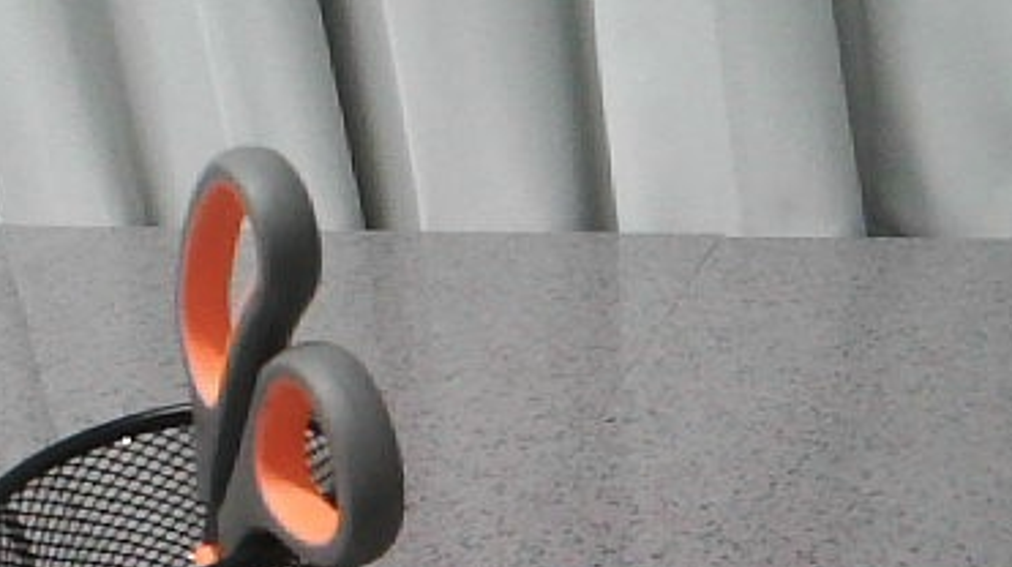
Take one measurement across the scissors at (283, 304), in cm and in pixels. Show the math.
Actual size ≈ 7.2 cm
Edge pixels: (273, 154), (301, 556)
Apparent size = √((301 − 273)² + (556 − 154)²) = 403 px
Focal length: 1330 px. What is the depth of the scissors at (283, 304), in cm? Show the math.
Depth = focal length × actual size / apparent size = 1330 × 7.2 / 403 = 23.8 cm
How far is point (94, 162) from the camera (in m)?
0.84
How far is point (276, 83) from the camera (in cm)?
76.4
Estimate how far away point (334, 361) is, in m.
0.23
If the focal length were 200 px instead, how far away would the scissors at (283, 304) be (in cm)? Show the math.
Depth = focal length × actual size / apparent size = 200 × 7.2 / 403 = 3.6 cm
